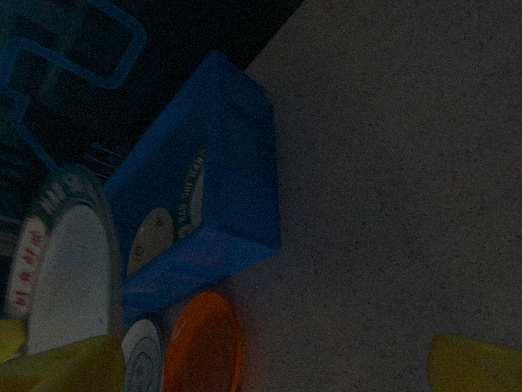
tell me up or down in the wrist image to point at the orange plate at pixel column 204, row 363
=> Down.
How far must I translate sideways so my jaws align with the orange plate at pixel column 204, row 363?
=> Left: 0.075 m.
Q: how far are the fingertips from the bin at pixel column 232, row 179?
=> Around 0.259 m.
